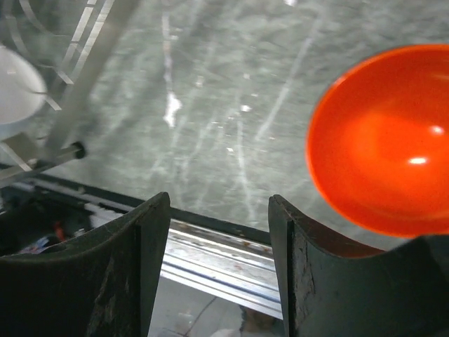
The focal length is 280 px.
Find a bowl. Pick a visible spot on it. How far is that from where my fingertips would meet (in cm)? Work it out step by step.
Where the fingertips would meet: at (224, 197), depth ~ 14.9 cm
Bowl: at (377, 140), depth ~ 20.4 cm
Ahead = object depth - fingertip depth = 20.4 - 14.9 = 5.5 cm
Right of the fingertips ~ 11.3 cm
Down from the fingertips ~ -3.6 cm
Distance = sqrt(ahead**2 + right**2 + down**2) = sqrt(5.5**2 + 11.3**2 + (-3.6)**2) = 13.1 cm
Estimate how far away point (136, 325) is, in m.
0.096
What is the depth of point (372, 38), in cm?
20.7
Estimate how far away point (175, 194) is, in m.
0.338
